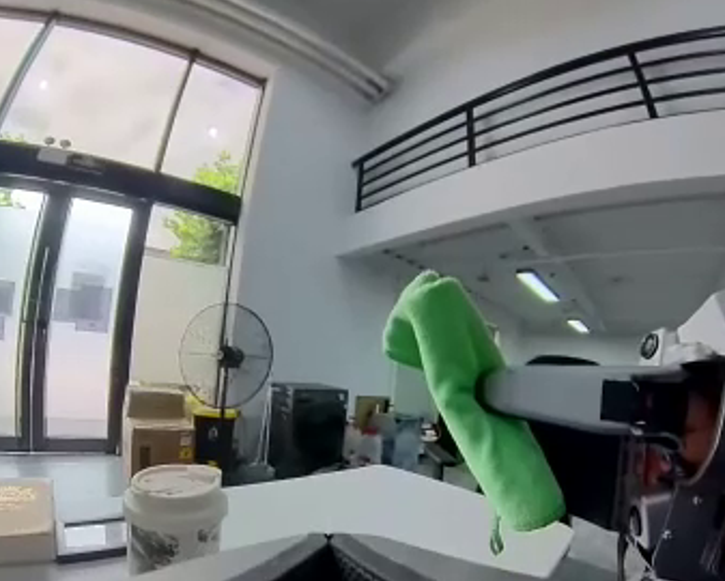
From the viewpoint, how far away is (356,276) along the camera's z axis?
4.073 meters

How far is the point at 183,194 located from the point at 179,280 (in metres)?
0.874

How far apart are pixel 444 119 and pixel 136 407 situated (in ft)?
12.949

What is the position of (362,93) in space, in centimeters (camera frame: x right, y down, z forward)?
(4.4, -278.8, 448.1)

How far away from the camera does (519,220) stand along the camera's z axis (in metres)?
2.789

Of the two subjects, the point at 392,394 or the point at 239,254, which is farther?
the point at 392,394

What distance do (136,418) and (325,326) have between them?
86.28 inches

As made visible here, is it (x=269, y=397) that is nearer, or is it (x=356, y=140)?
(x=269, y=397)

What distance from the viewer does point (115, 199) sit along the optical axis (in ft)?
8.543

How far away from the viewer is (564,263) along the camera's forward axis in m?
3.706

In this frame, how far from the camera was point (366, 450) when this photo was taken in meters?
3.260

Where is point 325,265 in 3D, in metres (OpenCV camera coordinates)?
(-0.416, -0.292, 3.791)

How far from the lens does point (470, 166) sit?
9.764ft

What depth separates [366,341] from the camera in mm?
4054

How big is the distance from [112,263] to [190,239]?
0.797m

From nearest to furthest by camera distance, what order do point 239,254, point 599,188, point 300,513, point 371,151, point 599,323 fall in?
1. point 300,513
2. point 599,188
3. point 239,254
4. point 371,151
5. point 599,323

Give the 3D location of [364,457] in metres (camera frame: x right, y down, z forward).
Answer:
(0.053, 1.817, 3.245)

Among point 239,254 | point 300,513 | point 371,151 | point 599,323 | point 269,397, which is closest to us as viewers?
point 300,513

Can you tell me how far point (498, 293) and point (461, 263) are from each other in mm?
1455

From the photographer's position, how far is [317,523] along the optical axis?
493 mm

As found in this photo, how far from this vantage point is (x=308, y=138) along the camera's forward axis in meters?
3.898

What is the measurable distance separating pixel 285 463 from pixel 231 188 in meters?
2.906

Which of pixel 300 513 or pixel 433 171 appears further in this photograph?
pixel 433 171
